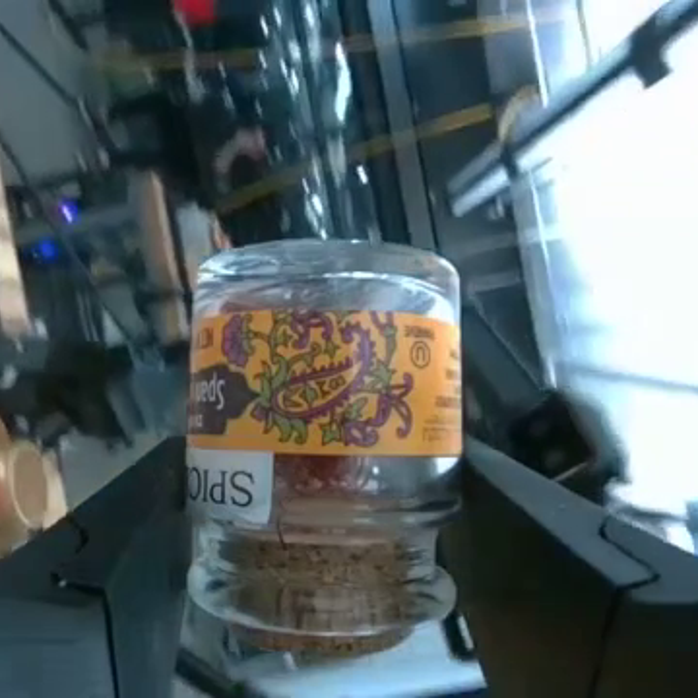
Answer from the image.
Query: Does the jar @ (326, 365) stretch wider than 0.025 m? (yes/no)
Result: Yes
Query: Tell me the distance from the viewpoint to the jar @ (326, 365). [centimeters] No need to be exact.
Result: The camera is separated from the jar @ (326, 365) by 8 cm.
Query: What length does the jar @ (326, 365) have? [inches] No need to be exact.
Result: The maximum extent of the jar @ (326, 365) is roughly 2 in.
